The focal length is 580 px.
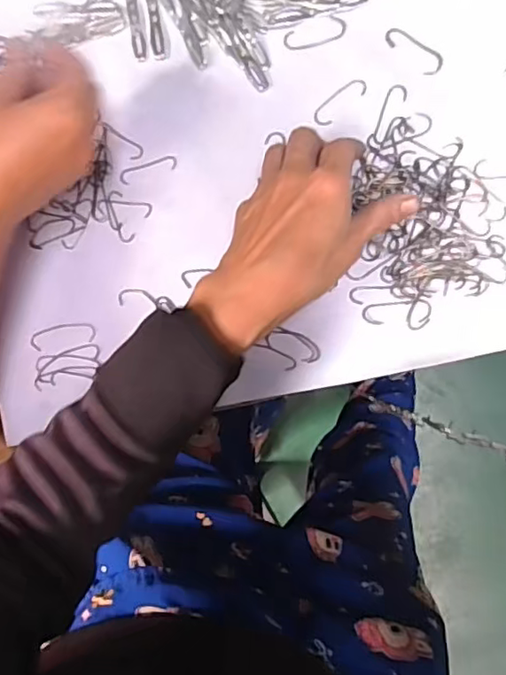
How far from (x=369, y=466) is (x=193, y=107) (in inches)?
18.87

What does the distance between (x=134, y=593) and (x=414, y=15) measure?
1.524ft

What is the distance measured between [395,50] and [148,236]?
0.217m

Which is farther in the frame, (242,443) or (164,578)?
(242,443)

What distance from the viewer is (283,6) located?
414 mm

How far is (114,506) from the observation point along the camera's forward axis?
30.6cm

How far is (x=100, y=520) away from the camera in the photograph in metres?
0.302

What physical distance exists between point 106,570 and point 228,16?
43.0cm

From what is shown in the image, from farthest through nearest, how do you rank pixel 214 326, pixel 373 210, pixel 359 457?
pixel 359 457, pixel 373 210, pixel 214 326

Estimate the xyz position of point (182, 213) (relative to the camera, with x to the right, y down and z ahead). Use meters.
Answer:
(-0.053, -0.090, 0.418)

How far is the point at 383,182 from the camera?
406 mm

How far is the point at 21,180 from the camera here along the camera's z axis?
1.041 ft

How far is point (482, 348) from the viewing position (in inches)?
15.25

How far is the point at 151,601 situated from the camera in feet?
1.397

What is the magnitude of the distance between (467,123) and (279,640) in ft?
1.251

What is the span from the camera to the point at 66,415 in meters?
0.313

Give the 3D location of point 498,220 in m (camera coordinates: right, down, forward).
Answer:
(0.164, -0.079, 0.400)

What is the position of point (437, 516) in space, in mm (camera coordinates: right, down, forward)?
(352, 347, 1139)

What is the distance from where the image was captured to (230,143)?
41.8cm

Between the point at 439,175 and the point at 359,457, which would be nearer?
the point at 439,175

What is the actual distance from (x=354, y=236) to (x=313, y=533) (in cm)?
34.5

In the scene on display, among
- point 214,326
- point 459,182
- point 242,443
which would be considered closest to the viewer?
point 214,326
